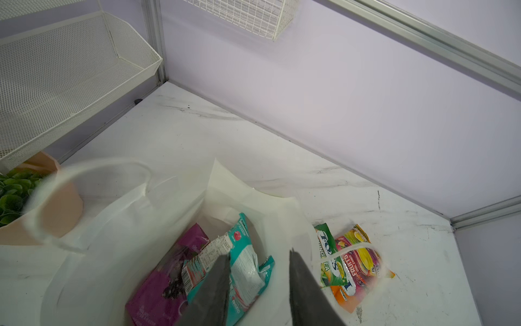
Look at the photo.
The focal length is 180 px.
Input: Gripper shoves the magenta snack at (157, 293) sideways, camera view: which way does it go, right or left? Return JSON.
Output: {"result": "left"}
Input: If the photo were mistakenly rotated 180 degrees and then flipped left-to-right, which side of centre would the magenta snack at (157, 293) be on, right or left? Return JSON.
Output: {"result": "left"}
Input: Suppose a depth sensor's output is colored so far things are bright and near things are dark. Which of the green-yellow snack at (327, 254) or the magenta snack at (157, 293) shows up brighter? Return JSON.
Output: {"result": "the green-yellow snack"}
